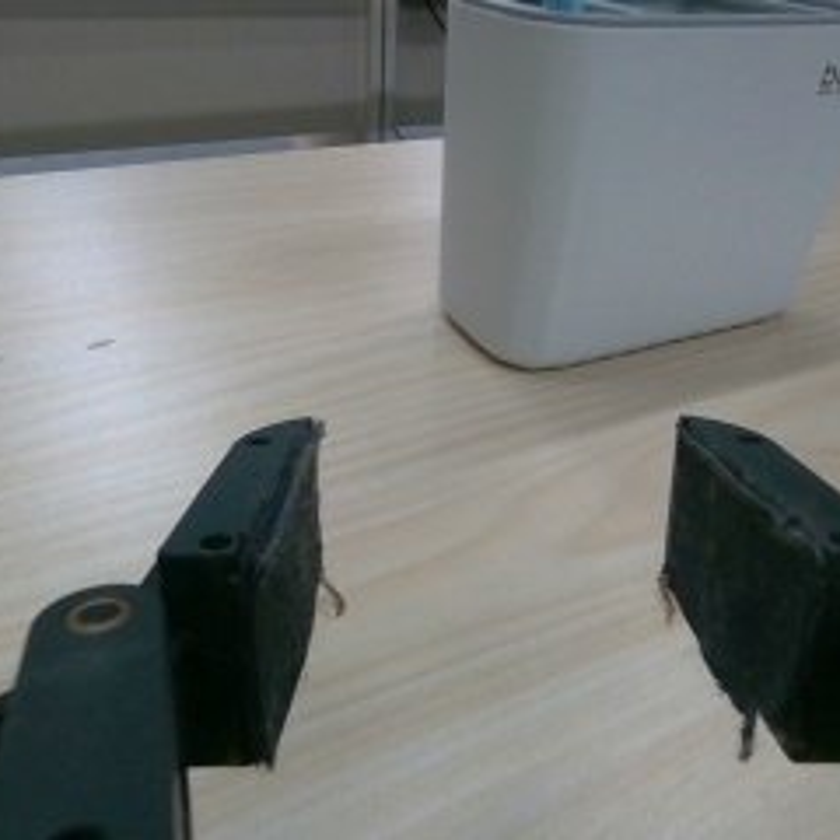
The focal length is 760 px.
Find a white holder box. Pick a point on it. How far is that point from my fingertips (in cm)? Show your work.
Where the fingertips would meet: at (506, 462), depth: about 11.2 cm
White holder box: at (652, 124), depth: about 21.9 cm
Forward = object depth - fingertip depth = 21.9 - 11.2 = 10.7 cm
Right of the fingertips: about 5.3 cm
Down from the fingertips: about -9.2 cm
Distance = sqrt(forward^2 + right^2 + down^2) = sqrt(10.7^2 + 5.3^2 + (-9.2)^2) = 15.1 cm
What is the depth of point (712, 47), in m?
0.212
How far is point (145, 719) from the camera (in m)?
0.055
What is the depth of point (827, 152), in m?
0.261
